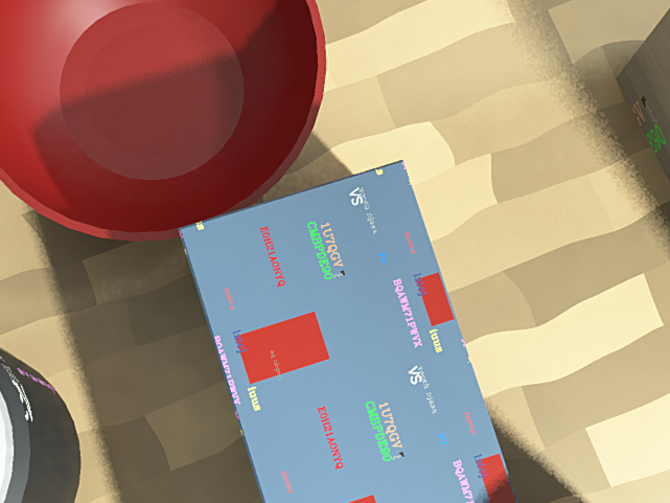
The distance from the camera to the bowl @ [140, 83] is 0.541 m.
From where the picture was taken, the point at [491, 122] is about 0.547 m away.
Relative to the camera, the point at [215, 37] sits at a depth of 0.544 m.
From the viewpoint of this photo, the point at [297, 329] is 0.451 m away.
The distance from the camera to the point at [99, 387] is 0.525 m.
